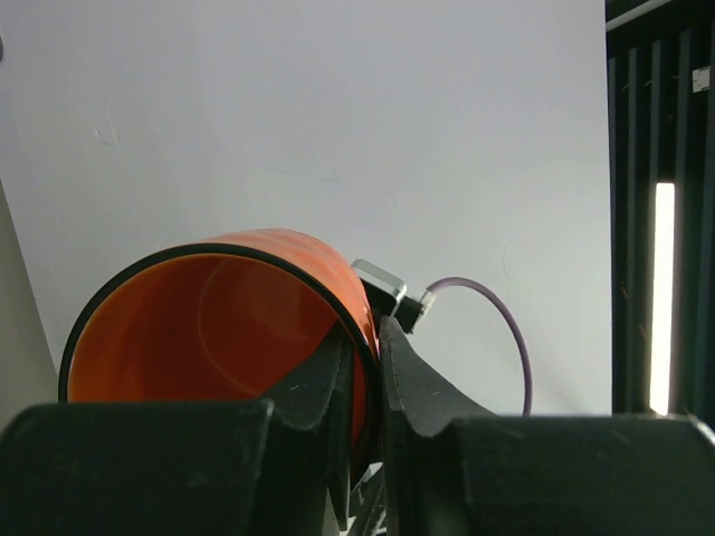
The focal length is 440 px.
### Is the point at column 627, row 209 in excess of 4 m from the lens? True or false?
false

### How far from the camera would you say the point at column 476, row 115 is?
0.70 m

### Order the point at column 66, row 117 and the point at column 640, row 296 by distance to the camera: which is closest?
the point at column 66, row 117

